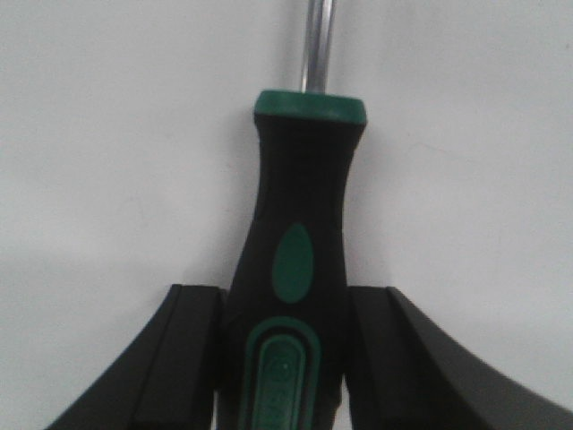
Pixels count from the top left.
Tell me if pixel <558, 86> is beyond 7 cm from the camera.
yes

Tell me if pixel <348, 354> is beyond 4.9 cm from the camera.
yes

Tell me if pixel <46, 363> is beyond 8.7 cm from the camera.
yes

Tell me if pixel <466, 284> is beyond 25 cm from the camera.
no

